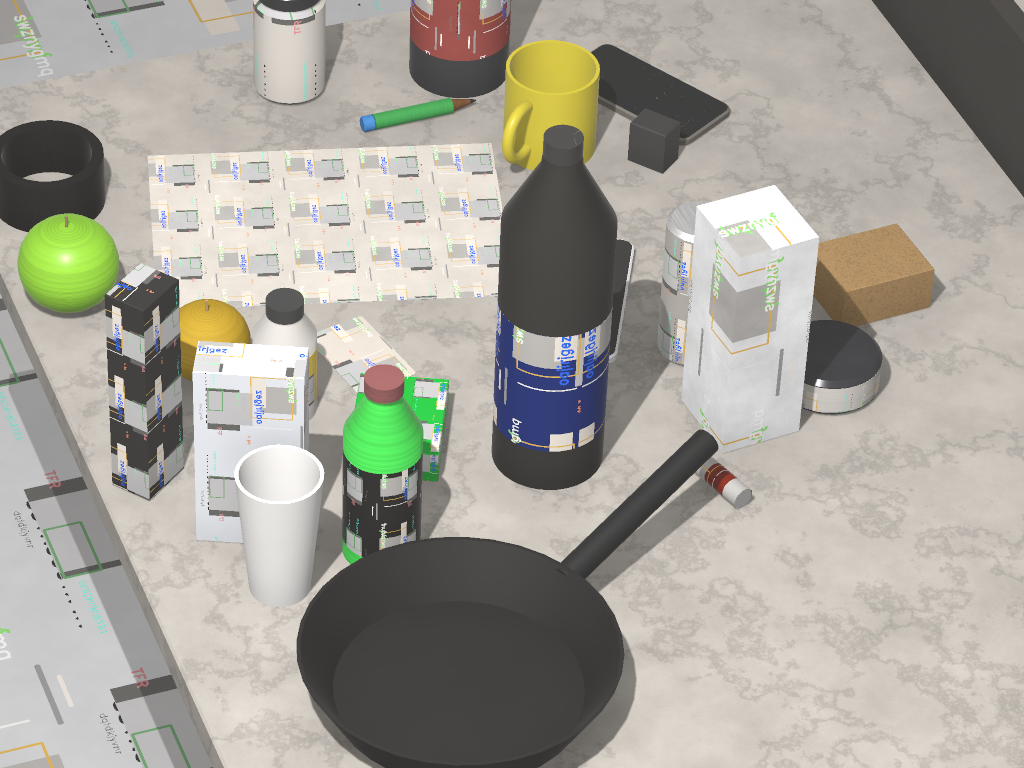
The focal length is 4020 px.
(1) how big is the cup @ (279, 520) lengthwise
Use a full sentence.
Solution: Tip to tip, the cup @ (279, 520) measures about 0.12 meters.
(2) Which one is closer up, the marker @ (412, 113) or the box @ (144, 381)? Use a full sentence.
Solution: Looking at the marker @ (412, 113) and the box @ (144, 381), what sits nearer the lens is the box.
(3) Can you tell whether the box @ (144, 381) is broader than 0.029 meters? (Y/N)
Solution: Y
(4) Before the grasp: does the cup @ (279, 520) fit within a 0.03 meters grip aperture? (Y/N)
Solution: N
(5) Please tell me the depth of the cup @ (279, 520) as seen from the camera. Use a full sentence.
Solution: The camera is separated from the cup @ (279, 520) by 2.96 meters.
